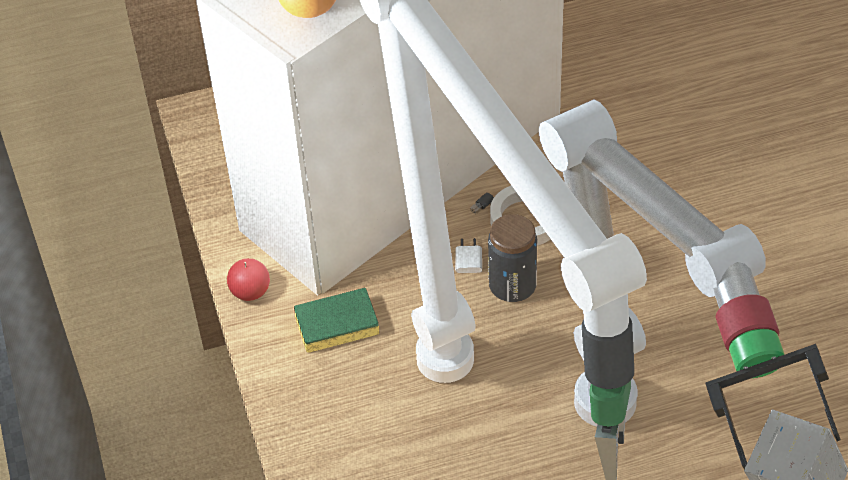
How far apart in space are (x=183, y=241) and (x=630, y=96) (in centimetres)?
92.5

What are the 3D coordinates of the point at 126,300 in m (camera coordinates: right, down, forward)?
(-0.614, 0.125, 3.596)

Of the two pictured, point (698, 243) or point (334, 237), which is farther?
point (334, 237)

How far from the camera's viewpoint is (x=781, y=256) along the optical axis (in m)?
2.588

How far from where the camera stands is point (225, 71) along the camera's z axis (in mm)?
2364

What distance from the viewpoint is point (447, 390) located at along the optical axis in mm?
2455

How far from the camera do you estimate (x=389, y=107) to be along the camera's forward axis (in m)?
2.429

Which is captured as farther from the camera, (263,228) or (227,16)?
(263,228)

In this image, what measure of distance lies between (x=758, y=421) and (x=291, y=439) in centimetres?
64.5

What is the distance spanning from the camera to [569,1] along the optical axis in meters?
3.086

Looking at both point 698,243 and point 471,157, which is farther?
point 471,157

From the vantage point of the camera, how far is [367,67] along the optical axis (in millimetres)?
2338

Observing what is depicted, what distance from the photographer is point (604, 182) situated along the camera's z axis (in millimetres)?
2122

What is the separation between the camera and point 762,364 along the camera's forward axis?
201.9 cm

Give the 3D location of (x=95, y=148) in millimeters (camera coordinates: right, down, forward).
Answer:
(-731, -204, 3880)

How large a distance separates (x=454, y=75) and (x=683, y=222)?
350mm

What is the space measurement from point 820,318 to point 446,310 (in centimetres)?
55.9
